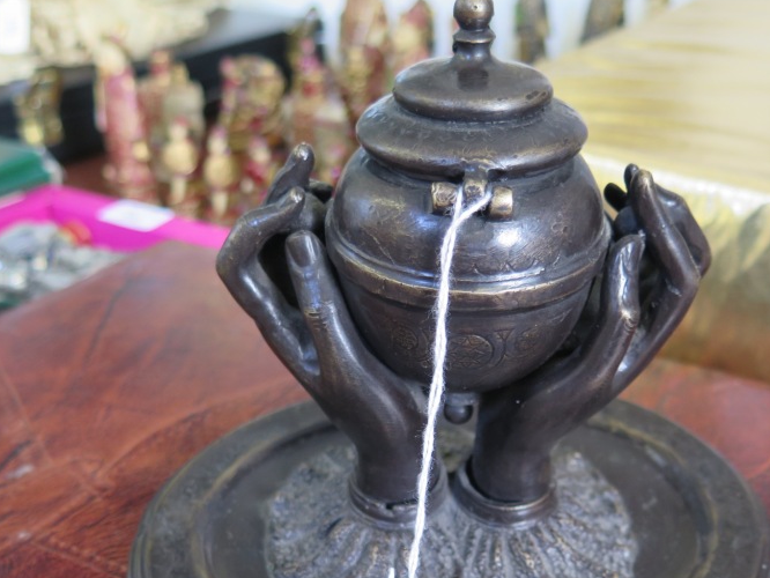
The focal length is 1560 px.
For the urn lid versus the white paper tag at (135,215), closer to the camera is the urn lid.
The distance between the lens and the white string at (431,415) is thirty-three centimetres.
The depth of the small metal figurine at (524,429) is thirty-six centimetres.
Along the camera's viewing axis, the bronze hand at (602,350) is thirty-four centimetres out.
